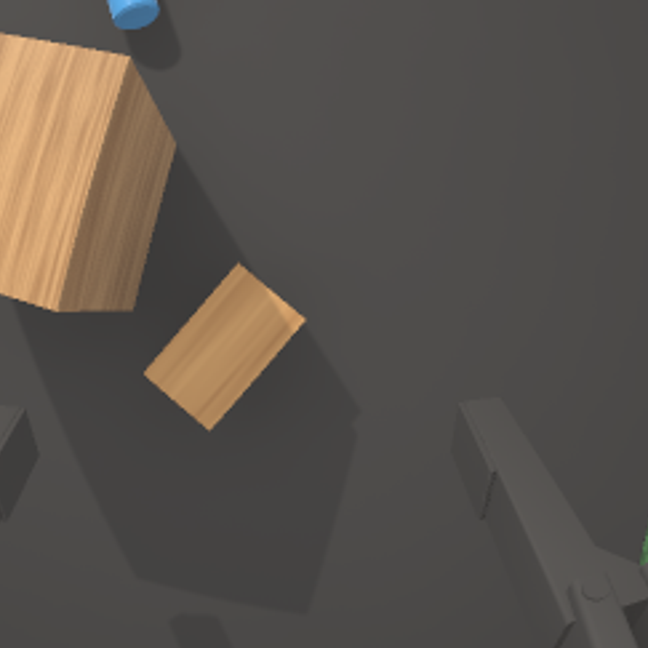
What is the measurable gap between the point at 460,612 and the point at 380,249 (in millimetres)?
136

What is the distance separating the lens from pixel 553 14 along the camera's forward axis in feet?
0.63

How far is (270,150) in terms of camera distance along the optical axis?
0.18 metres

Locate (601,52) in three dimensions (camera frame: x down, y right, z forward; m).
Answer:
(-0.101, 0.113, 0.195)

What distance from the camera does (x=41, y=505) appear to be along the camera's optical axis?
180 millimetres

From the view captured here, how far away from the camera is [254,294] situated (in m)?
0.16

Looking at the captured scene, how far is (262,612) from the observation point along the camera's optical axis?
18.8 centimetres

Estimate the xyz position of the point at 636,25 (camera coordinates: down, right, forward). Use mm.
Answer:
(-116, 135, 197)

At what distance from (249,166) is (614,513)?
0.19 m

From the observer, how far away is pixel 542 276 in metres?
0.19

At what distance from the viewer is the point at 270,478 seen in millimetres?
187

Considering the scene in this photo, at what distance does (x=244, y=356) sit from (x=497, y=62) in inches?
5.37

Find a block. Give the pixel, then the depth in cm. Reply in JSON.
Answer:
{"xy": [225, 348], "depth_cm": 16.1}

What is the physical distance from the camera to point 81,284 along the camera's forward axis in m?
0.12
